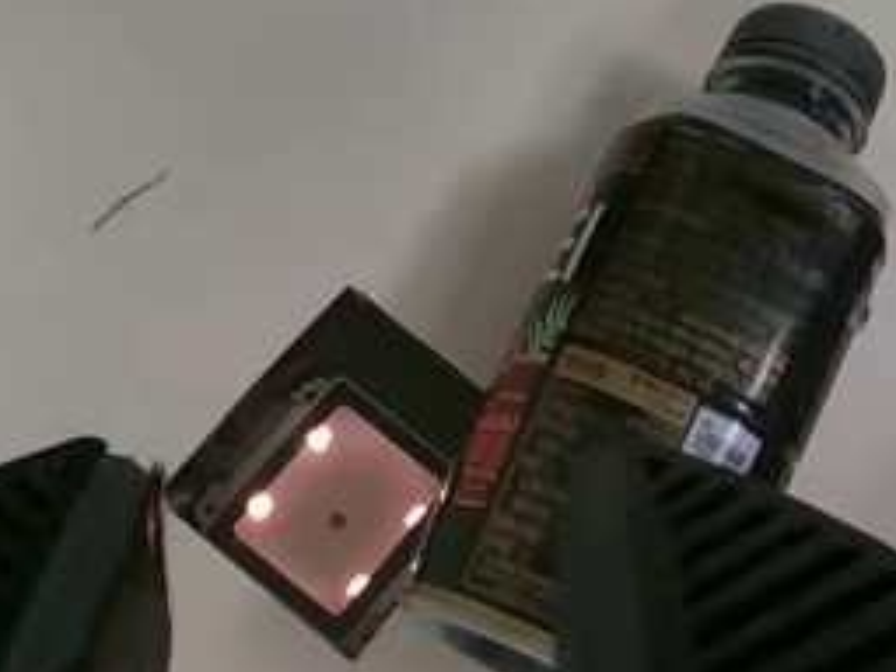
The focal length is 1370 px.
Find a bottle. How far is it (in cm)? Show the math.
Position in the image: (705, 299)
Endpoints: (542, 281), (815, 417)
Size in the image = √((815 − 542)² + (417 − 281)²) = 305 px
Physical size ≈ 6.3 cm
Depth = focal length × physical size ÷ size in the image = 1370 × 6.3 ÷ 305 = 28.3 cm
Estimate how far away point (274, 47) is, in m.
0.360
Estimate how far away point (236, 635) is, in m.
0.315
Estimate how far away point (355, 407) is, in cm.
33.3
